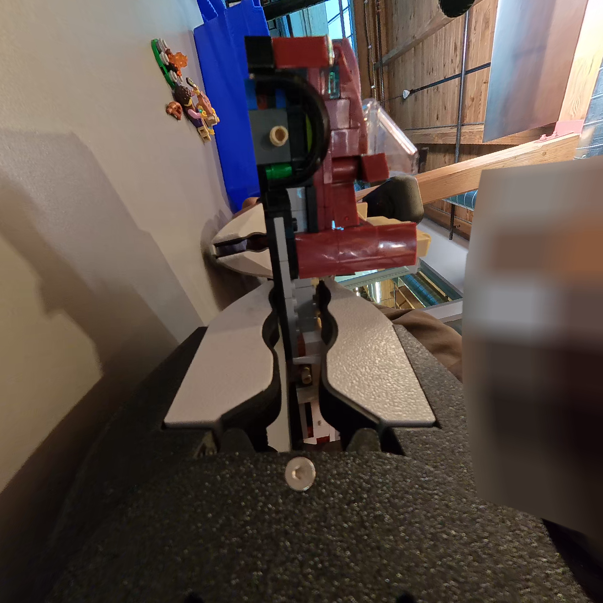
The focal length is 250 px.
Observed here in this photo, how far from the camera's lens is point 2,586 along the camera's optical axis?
52 mm

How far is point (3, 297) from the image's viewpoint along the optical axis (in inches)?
2.56

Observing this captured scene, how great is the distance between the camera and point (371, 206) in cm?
23.6

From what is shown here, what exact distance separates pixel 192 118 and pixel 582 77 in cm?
263.8

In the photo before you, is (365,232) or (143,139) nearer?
(365,232)

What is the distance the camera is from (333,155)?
90 mm

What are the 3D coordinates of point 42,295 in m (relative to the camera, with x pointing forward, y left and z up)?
(0.074, 0.076, 0.002)

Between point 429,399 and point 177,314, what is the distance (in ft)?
0.418

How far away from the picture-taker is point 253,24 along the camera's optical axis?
336 millimetres

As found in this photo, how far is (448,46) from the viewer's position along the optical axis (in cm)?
333.1

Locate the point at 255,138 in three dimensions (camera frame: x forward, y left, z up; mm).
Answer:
(84, 15, 54)

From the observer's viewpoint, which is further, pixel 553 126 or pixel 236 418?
pixel 553 126

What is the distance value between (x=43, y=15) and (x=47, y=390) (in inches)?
5.77

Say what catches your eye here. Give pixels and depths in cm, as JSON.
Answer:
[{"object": "figures", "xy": [192, 104], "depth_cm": 23.7}, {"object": "blue bin", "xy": [228, 98], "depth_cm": 33.2}, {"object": "brick-built vehicle", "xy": [355, 251], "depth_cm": 9.6}]

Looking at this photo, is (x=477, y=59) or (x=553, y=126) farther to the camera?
(x=477, y=59)

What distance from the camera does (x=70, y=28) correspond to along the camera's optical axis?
4.52 inches

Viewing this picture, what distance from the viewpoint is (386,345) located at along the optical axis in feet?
0.281

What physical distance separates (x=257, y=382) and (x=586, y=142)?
235.4 centimetres
